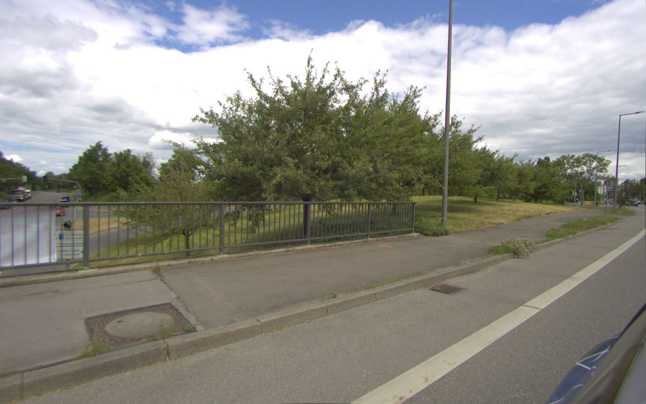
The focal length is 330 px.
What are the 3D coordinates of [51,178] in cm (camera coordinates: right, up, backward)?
(-3837, 265, -4802)

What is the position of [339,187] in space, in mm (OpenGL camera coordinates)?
(692, 331, -10984)

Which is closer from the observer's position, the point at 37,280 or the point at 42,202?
the point at 42,202

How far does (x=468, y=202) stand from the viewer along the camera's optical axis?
100 ft

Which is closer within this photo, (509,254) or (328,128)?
(509,254)

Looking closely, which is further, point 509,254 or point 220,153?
point 220,153

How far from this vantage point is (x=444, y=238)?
10.4m

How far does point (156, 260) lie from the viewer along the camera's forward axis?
81.2ft

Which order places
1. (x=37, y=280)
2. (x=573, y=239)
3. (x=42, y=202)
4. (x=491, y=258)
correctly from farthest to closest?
(x=37, y=280)
(x=573, y=239)
(x=491, y=258)
(x=42, y=202)

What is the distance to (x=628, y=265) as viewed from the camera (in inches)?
297

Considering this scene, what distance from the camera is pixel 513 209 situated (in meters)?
26.3

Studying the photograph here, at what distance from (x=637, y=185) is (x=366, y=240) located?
46.2 m

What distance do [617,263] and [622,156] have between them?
37840 millimetres

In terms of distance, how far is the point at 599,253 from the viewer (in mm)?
9237

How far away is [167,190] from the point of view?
21.3 meters

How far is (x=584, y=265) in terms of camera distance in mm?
7540

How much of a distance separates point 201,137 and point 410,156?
7.31 m

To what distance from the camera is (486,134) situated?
1799 centimetres

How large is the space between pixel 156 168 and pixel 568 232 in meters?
22.4

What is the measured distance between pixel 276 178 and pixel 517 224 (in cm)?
1355

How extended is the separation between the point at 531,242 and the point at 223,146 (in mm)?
10138

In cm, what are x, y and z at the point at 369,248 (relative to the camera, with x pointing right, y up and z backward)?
(123, -117, -807)

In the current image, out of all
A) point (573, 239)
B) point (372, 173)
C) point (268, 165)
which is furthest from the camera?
point (573, 239)
